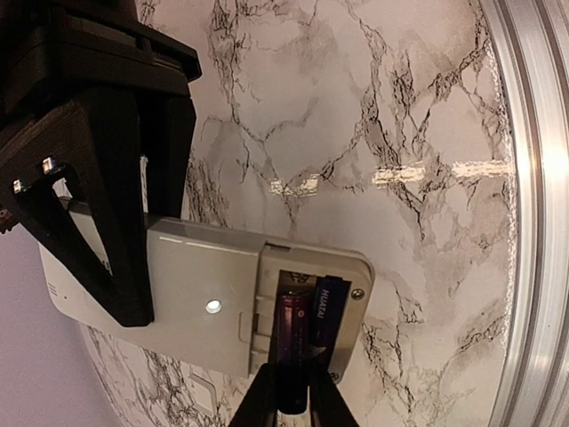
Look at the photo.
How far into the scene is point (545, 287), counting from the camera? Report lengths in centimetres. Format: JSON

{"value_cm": 14.6}

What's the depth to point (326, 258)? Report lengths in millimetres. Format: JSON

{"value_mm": 88}

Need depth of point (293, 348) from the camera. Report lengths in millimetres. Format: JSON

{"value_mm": 88}

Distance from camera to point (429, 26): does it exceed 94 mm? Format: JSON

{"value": true}

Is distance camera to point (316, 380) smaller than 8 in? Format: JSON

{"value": true}

